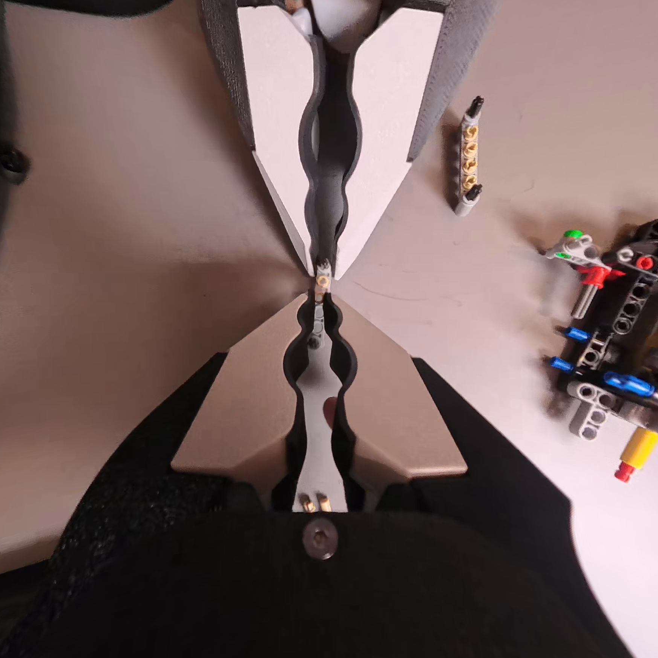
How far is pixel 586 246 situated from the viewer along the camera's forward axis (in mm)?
129

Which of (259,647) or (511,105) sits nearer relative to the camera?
(259,647)

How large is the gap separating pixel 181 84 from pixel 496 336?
0.24 metres

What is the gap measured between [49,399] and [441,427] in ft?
0.79

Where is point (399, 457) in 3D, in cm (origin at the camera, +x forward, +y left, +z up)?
(6.7, -1.5, -2.8)

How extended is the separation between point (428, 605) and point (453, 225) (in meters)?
0.16

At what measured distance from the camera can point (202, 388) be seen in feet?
0.27

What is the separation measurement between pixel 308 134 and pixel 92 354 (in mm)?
184

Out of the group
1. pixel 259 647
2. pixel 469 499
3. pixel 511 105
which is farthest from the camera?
pixel 511 105

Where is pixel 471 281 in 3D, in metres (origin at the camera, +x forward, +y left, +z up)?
(0.159, -0.074, 0.025)

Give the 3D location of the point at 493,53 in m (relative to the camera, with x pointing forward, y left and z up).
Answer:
(0.159, -0.086, 0.145)

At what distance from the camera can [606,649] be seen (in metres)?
0.04

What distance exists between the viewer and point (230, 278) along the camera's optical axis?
17.8 centimetres

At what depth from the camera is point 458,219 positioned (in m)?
0.16

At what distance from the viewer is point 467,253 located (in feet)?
0.52

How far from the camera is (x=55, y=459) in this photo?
19.2cm

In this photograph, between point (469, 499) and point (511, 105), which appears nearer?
point (469, 499)

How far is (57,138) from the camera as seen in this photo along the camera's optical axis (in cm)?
19.7

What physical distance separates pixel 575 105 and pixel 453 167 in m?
0.06

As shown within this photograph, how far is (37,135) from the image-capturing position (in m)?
0.20

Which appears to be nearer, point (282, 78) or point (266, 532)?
point (266, 532)

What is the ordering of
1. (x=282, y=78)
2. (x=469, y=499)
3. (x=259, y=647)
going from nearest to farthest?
(x=259, y=647), (x=469, y=499), (x=282, y=78)

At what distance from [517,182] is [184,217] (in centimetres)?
18.7
